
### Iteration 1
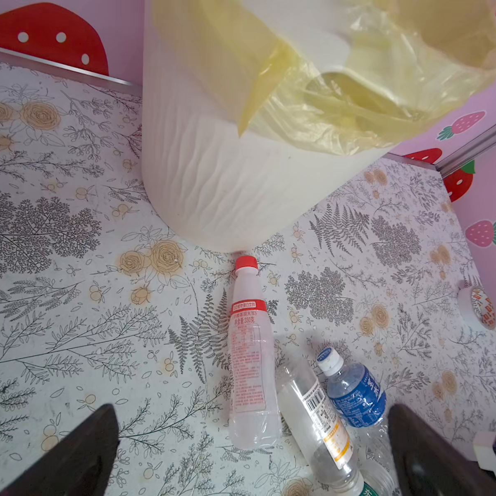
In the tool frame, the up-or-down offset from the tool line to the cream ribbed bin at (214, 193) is 0.023 m up.
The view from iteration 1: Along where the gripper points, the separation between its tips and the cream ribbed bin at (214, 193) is 0.199 m.

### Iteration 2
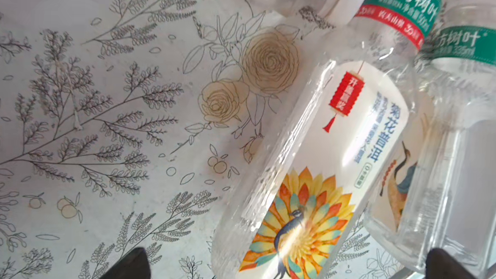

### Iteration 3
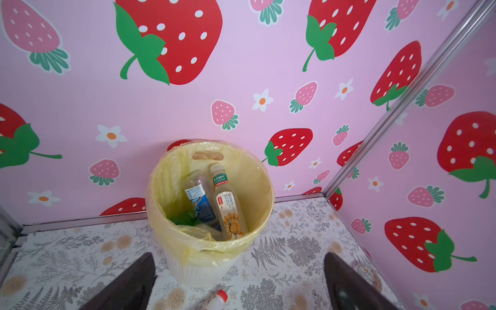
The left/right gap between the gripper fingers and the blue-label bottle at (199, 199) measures 0.104 m left.
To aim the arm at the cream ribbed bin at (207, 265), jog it 0.058 m left and 0.207 m down.
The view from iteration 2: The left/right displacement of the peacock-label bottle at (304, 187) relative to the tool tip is 0.008 m right.
